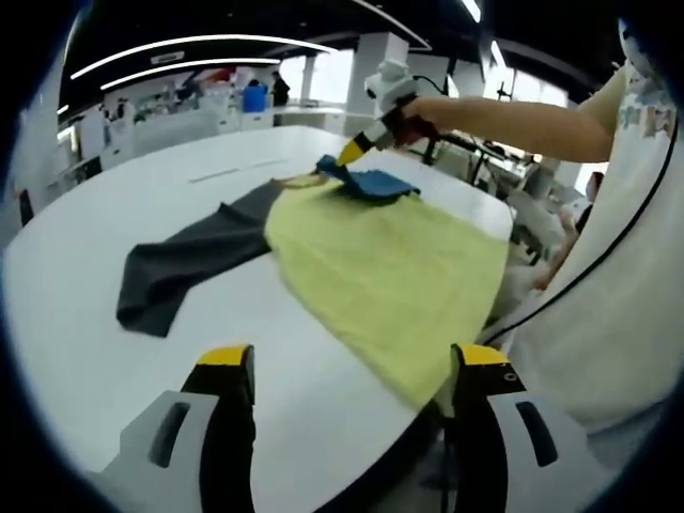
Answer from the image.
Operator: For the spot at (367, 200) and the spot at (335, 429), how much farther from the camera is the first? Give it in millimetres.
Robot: 290 mm
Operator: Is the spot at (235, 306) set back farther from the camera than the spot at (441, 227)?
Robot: No
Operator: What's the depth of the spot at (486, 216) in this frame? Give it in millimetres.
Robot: 482 mm
